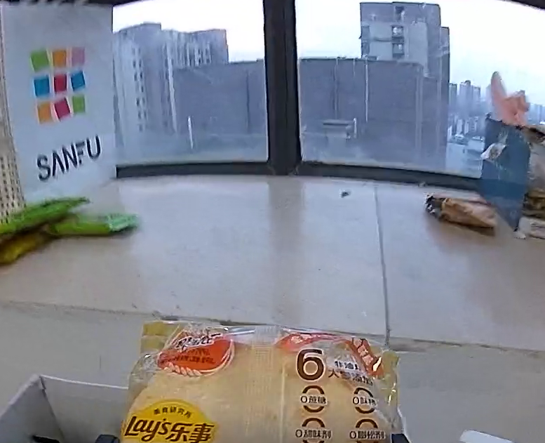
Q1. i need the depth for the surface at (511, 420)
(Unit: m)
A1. 0.32 meters

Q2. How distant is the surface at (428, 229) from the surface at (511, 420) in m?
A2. 0.30 meters

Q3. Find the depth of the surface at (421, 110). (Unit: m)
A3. 0.81 meters

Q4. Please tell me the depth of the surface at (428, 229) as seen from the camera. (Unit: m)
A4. 0.57 meters

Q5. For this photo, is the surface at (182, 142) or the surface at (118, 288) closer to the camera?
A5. the surface at (118, 288)

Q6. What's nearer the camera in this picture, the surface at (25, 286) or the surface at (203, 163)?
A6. the surface at (25, 286)

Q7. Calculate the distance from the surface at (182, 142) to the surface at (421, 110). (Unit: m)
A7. 0.51 meters

